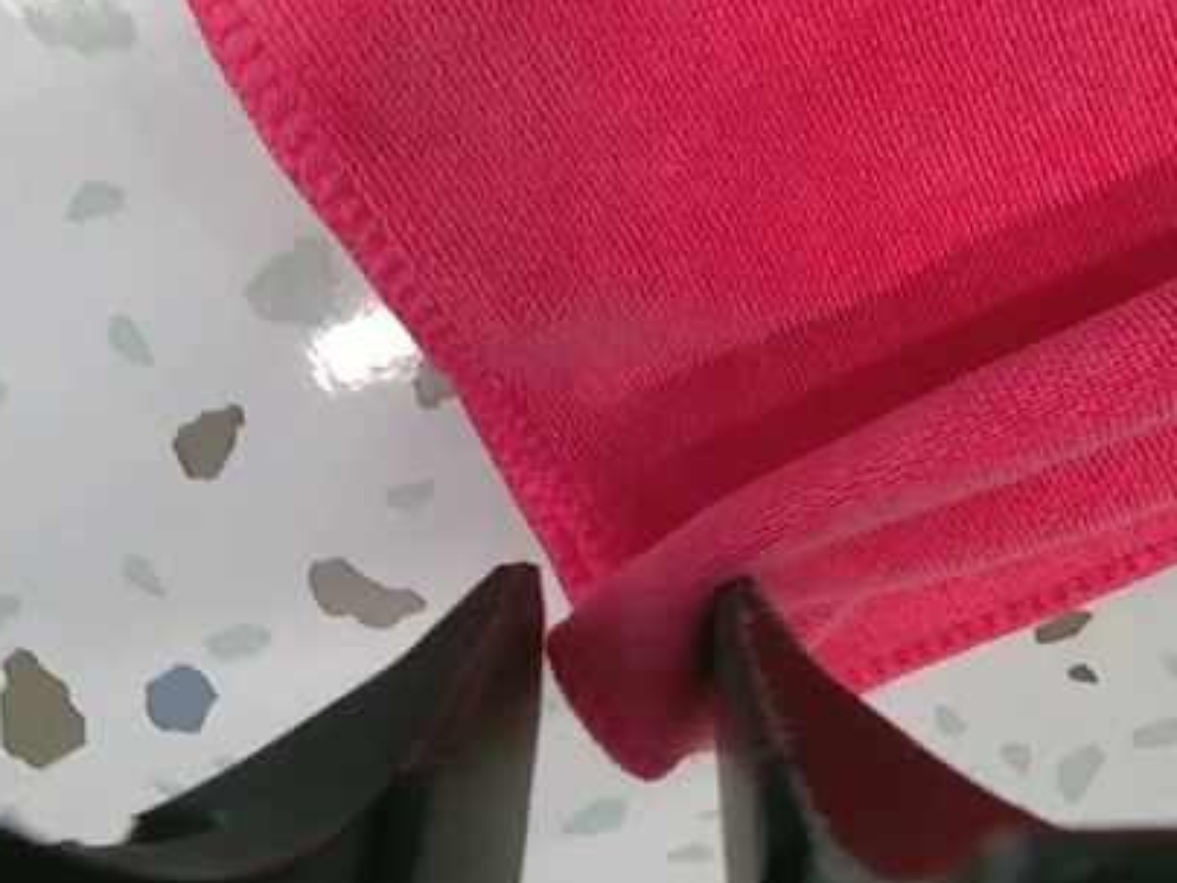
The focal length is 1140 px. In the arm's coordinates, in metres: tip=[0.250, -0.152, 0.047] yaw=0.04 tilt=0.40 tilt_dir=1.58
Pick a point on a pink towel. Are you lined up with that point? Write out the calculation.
Pink towel: at (942, 155)
Where the gripper would land: (623, 587)
Gap right in the picture ~ 0.041 m
Gap up in the picture ~ 0.051 m
Picture right, in the arm's axes = (cos(yaw), sin(yaw)) = (cos(0.04), sin(0.04)) = (0.999, 0.040)
Picture up, in the arm's axes = (-sin(yaw), cos(yaw)) = (-0.040, 0.999)
Move = gap right * picture right + gap up * picture up = 0.041 * (0.999, 0.040) + 0.051 * (-0.040, 0.999) = (0.039, 0.053) m
Goal = tip + move = (0.250, -0.152) + (0.039, 0.053) = (0.289, -0.099) m
Distance to move = sqrt(0.039**2 + 0.053**2) = 0.066 m
Lined up (within 0.02 m)? 0.066 >= 0.02, so no
